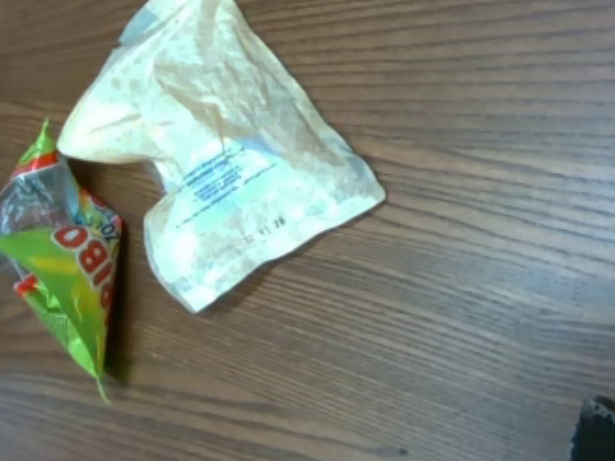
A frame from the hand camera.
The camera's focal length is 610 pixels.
At what distance from the camera does the spot at pixel column 378, row 269 appear?
Approximately 33.9 centimeters.
Estimate the camera's range to the spot at pixel column 376, row 135.
Approximately 34.4 centimeters.
Out of the spot at pixel column 42, row 245 and the spot at pixel column 526, row 249, which one is the farther away?
The spot at pixel column 42, row 245.
distance camera the spot at pixel column 303, row 6
Approximately 37.2 centimeters.
How far from the spot at pixel column 303, row 6 is the spot at pixel column 128, row 454?
Approximately 31.7 centimeters.
Looking at this photo, what's the depth of the spot at pixel column 128, row 454?
Approximately 40.9 centimeters.
